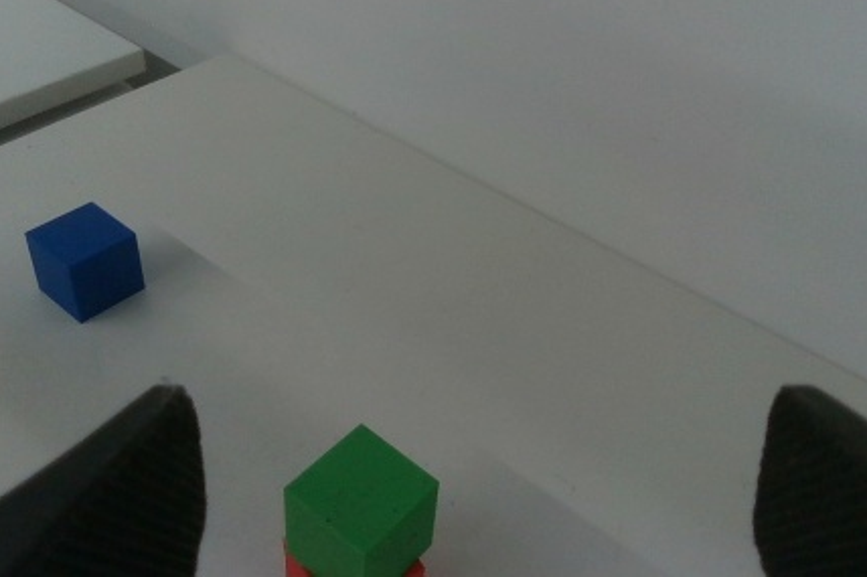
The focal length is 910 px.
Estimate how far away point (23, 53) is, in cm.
84.7
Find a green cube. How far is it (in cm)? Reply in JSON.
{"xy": [363, 497], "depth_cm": 40.4}
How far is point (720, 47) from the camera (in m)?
0.565
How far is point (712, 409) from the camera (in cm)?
58.3
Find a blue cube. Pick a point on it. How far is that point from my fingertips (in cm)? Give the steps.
Where the fingertips would meet: at (485, 455), depth ≈ 11.9 cm
Blue cube: at (84, 252), depth ≈ 58.3 cm
Forward = object depth − fingertip depth = 58.3 − 11.9 = 46.4 cm
Right of the fingertips ≈ -22.9 cm
Down from the fingertips ≈ -0.6 cm
Total distance = √(forward² + right² + down²) = √(46.4² + (-22.9)² + (-0.6)²) = 51.7 cm
